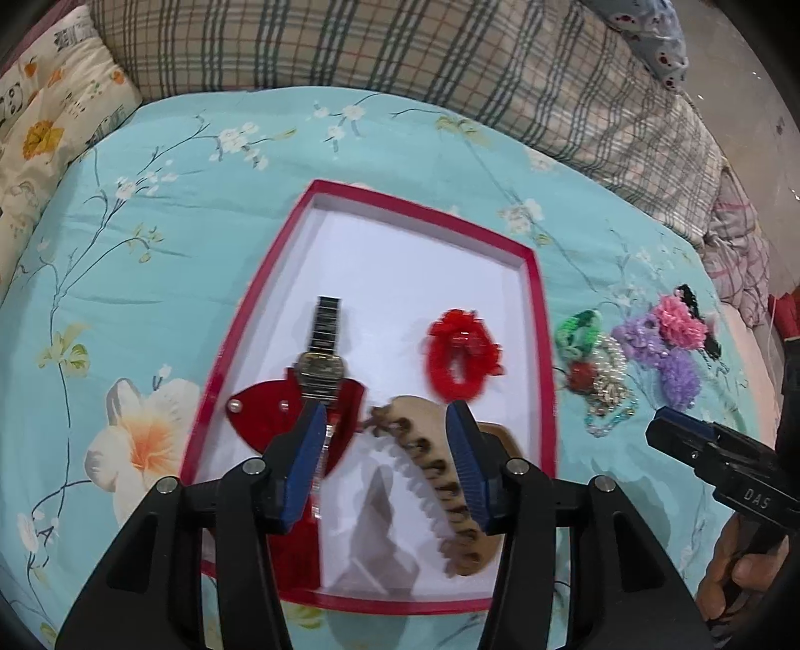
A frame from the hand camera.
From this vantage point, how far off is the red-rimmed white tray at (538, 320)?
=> ~22.8 cm
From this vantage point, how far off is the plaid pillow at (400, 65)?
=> ~28.3 cm
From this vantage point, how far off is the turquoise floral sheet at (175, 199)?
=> ~21.6 cm
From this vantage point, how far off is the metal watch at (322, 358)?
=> ~17.5 cm
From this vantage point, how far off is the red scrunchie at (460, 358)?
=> ~20.6 cm
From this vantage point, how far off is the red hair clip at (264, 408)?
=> ~15.9 cm
